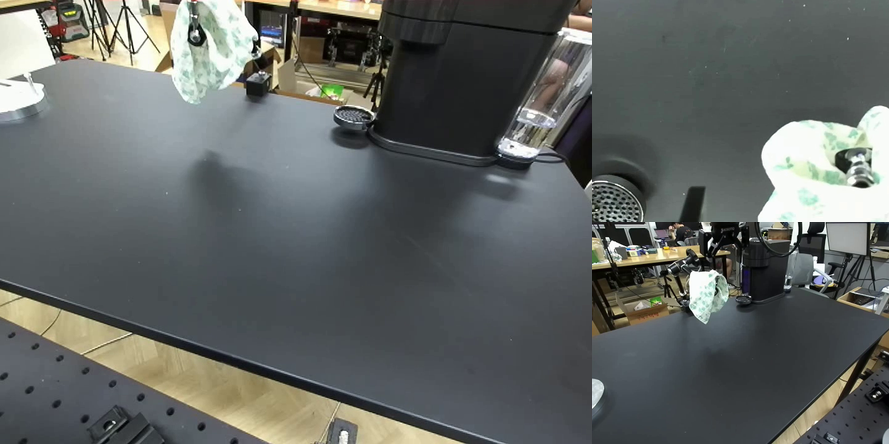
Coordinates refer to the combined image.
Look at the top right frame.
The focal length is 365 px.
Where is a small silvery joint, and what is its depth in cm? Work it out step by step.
Location: (859, 170)
Opposite edges: (838, 169), (871, 166)
Apparent span = √((871 - 838)² + (169 - 166)²) = 33 px
Physical span ≈ 2.1 cm
Depth = focal length × physical span / apparent span = 365 × 2.1 / 33 = 23.2 cm
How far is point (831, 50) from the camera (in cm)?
38.7
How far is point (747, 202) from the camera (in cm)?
50.3
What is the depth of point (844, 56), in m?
0.39
